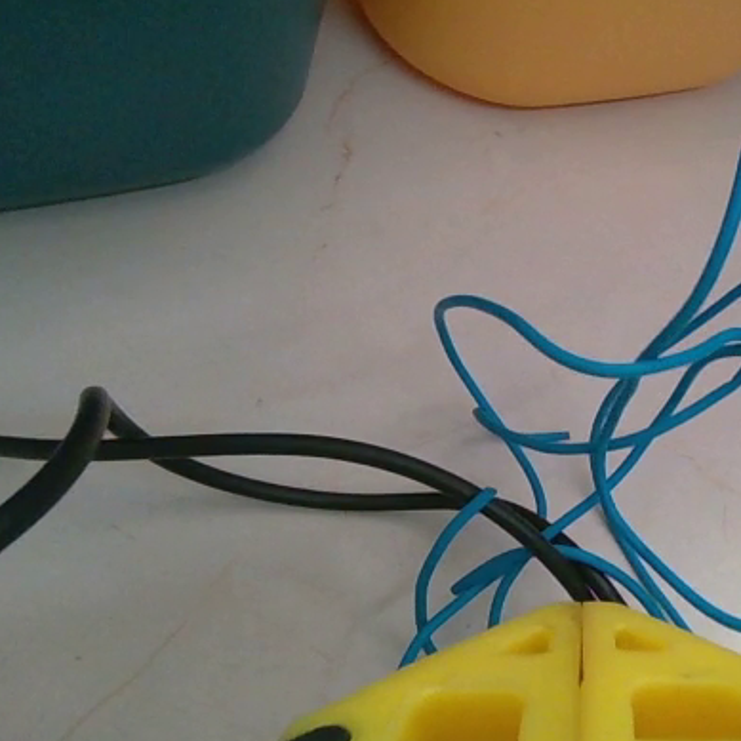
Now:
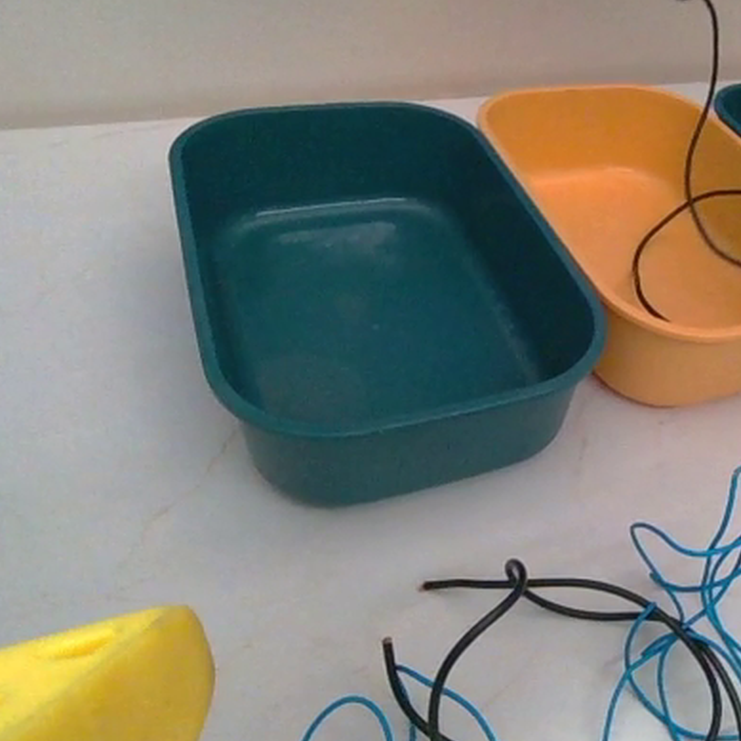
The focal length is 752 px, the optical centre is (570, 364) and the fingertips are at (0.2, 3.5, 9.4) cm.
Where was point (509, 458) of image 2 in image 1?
[185, 159]
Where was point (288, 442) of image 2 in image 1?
out of view
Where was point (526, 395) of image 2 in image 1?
out of view
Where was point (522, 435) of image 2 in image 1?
[203, 98]
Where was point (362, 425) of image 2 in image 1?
out of view
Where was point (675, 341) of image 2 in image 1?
out of view
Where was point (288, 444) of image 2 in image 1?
out of view
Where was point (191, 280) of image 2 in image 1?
out of view
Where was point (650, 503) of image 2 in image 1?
[474, 274]
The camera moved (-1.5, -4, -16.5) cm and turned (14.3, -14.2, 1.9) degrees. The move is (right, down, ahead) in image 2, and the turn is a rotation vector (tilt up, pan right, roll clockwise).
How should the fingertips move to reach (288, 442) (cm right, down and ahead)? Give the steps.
Match in image 1: out of view, so can't triangulate
Depth: about 26.5 cm
Right of the camera = (x - centre x) * depth / focal length = (288 - 570) * 26.5 / 752 = -9.9 cm
Down from the camera = (y - centre y) * depth / focal length = (442 - 364) * 26.5 / 752 = 2.7 cm
From the fingertips = (right, down, depth) - fingertips = (-9.9, 2.7, 26.5) - (0.2, 3.5, 9.4) = (-10.1, -0.8, 17.1) cm
Between the fingers? no
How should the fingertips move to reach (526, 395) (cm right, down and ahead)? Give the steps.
Match in image 1: out of view, so can't triangulate
Depth: about 29.0 cm
Right of the camera = (x - centre x) * depth / focal length = (526 - 570) * 29.0 / 752 = -1.7 cm
Down from the camera = (y - centre y) * depth / focal length = (395 - 364) * 29.0 / 752 = 1.2 cm
From the fingertips = (right, down, depth) - fingertips = (-1.7, 1.2, 29.0) - (0.2, 3.5, 9.4) = (-1.9, -2.3, 19.6) cm
Between the fingers? no
